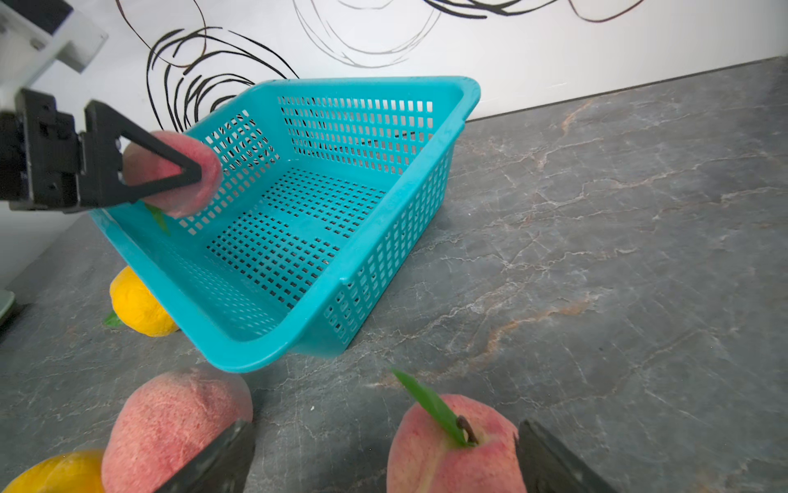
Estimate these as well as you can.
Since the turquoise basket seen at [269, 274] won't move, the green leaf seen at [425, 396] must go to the left in the image to meet it.
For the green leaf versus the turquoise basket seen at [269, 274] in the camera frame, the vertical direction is down.
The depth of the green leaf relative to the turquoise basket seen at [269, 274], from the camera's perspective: closer.
